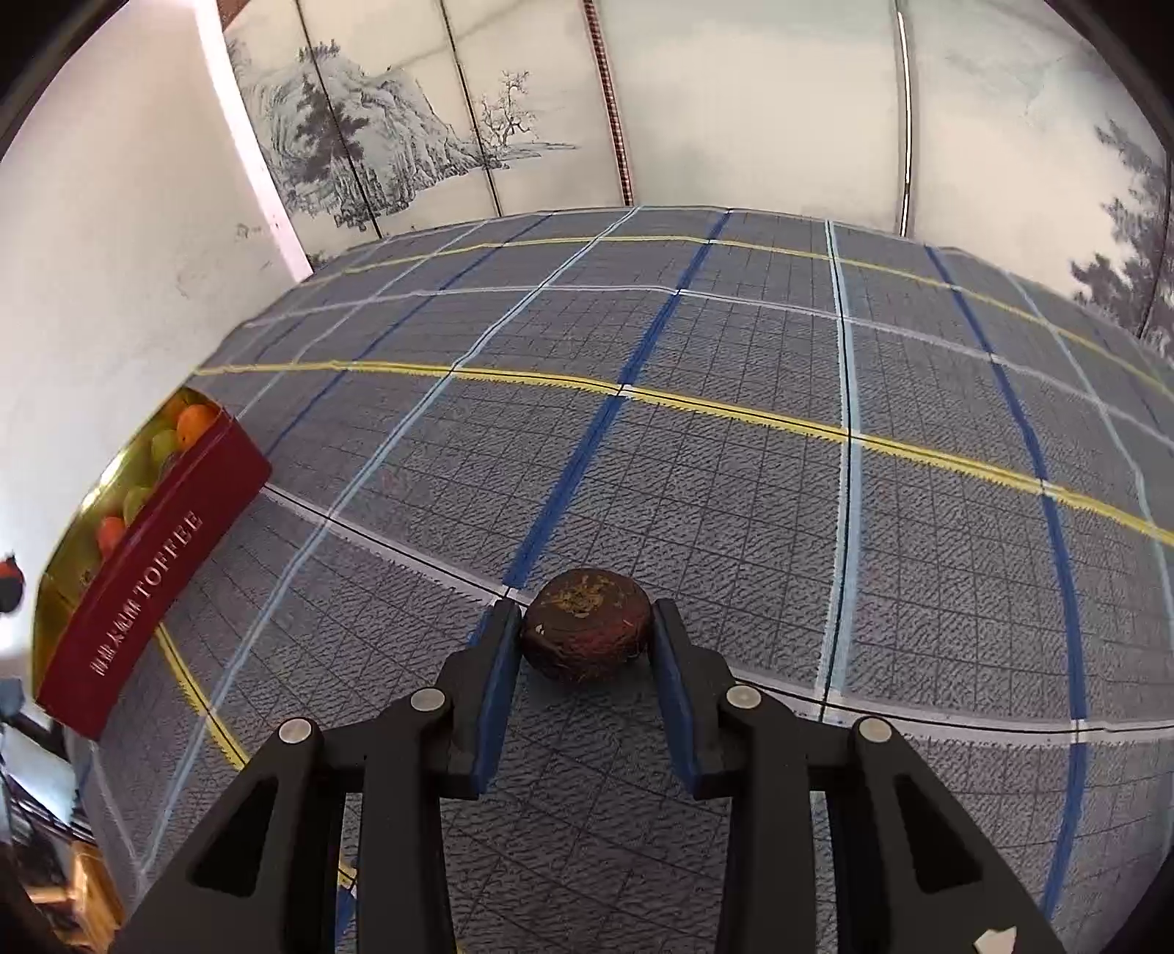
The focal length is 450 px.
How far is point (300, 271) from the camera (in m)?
1.421
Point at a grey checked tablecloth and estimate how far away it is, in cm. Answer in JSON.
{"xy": [734, 478], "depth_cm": 15.9}
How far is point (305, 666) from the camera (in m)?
0.137
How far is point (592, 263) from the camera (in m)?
0.319
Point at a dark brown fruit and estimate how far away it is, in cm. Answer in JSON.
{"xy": [587, 630], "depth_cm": 10.2}
